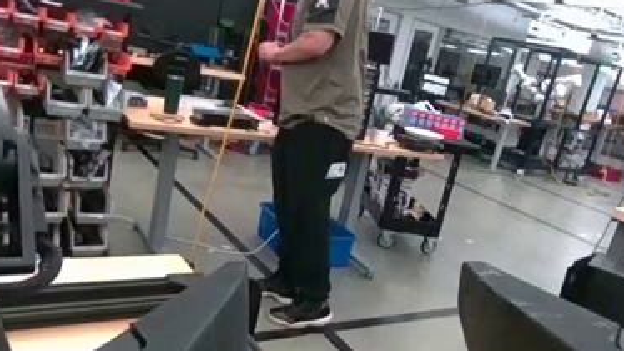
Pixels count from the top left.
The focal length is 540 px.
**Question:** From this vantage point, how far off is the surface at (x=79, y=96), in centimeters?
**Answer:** I'd estimate 212 cm.

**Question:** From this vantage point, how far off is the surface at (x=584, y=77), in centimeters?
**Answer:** I'd estimate 572 cm.

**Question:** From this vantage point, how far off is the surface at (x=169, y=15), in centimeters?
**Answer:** I'd estimate 501 cm.

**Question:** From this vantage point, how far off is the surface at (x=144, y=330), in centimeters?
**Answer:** I'd estimate 7 cm.

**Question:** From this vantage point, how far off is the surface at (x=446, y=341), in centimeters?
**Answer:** I'd estimate 258 cm.

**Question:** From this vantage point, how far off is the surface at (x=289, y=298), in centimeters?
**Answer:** I'd estimate 250 cm.

